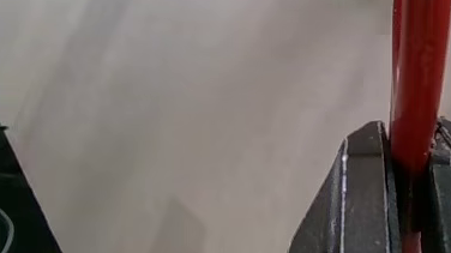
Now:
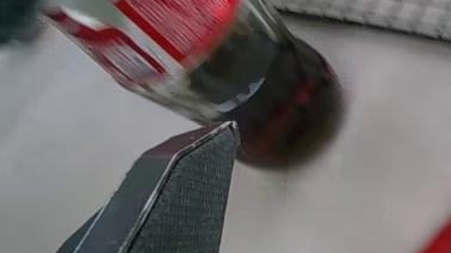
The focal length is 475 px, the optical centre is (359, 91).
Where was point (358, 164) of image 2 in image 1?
out of view
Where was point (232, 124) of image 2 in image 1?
on the gripper
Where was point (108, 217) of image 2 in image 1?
on the gripper
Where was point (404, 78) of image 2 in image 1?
out of view
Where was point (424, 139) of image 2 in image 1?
out of view
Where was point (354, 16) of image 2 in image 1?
out of view
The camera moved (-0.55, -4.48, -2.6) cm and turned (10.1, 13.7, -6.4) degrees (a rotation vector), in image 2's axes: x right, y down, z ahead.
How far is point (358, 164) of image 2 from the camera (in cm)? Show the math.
In image 1: out of view, so can't triangulate
Estimated depth ≈ 18.0 cm
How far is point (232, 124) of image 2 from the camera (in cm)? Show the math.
In image 1: it moves with the camera, so can't triangulate
Estimated depth ≈ 10.2 cm
